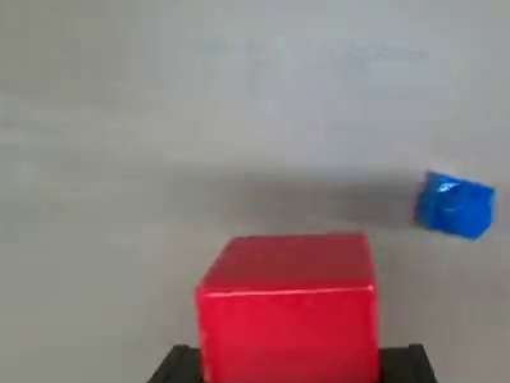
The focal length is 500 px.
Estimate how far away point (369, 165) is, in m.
0.30
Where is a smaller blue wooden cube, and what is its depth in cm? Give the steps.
Position in the image: (452, 205)
Edge pixels: (449, 232), (462, 180)
Size in the image = √((462 − 449)² + (232 − 180)²) = 54 px
Actual size ≈ 3.1 cm
Distance = focal length × actual size ÷ size in the image = 500 × 3.1 ÷ 54 = 28.7 cm
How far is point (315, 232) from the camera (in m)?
0.31
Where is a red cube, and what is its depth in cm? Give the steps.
Position in the image: (263, 356)
Edge pixels: (201, 340), (375, 336)
Size in the image = √((375 − 201)² + (340 − 336)²) = 174 px
Actual size ≈ 4.3 cm
Distance = focal length × actual size ÷ size in the image = 500 × 4.3 ÷ 174 = 12.4 cm
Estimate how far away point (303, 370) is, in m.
0.12
